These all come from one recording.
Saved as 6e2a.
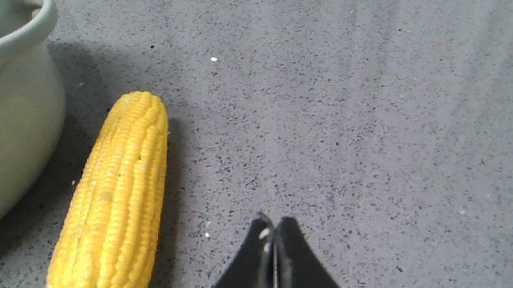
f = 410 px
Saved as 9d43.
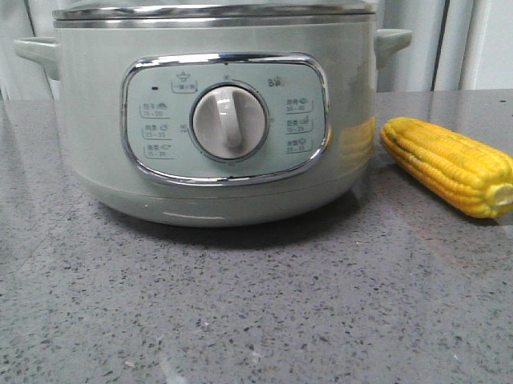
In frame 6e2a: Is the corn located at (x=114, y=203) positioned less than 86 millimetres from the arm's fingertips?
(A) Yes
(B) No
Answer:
B
